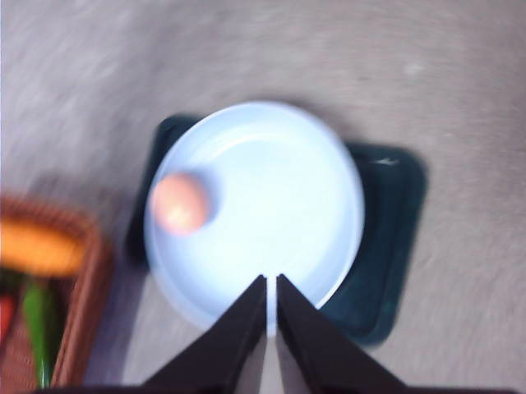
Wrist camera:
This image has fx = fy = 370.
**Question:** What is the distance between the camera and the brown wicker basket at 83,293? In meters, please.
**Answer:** 0.325 m.

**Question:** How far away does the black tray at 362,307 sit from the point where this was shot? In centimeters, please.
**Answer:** 29.4 cm.

